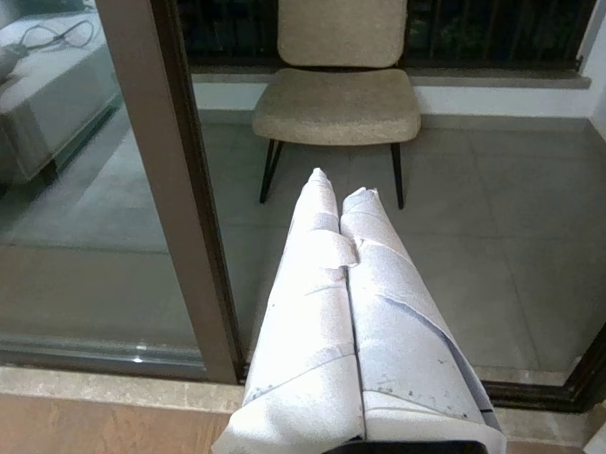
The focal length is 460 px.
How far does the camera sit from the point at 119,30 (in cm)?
63.9

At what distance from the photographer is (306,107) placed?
1.751 meters

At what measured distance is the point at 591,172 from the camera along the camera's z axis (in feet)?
6.503

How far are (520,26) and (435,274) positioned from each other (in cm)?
123.4

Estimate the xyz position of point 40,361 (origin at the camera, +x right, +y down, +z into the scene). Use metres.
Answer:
(-0.743, 0.381, 1.268)

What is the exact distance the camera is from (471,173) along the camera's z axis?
2006mm

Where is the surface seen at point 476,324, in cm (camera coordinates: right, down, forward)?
(55.8, 31.6, 147.0)

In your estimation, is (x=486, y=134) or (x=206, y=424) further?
(x=486, y=134)

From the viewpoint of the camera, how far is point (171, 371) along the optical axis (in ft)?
4.104

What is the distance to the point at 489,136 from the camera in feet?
7.187

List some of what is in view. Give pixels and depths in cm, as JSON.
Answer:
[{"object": "chair", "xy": [340, 73], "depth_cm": 198.4}]

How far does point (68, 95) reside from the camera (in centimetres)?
74.4

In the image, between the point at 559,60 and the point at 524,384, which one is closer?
the point at 524,384

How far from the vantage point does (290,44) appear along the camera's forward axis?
1.985 m

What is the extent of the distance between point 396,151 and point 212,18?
1167 mm

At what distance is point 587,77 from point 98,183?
2.091 m

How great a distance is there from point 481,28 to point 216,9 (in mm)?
1221

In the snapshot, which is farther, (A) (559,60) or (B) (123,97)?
(A) (559,60)
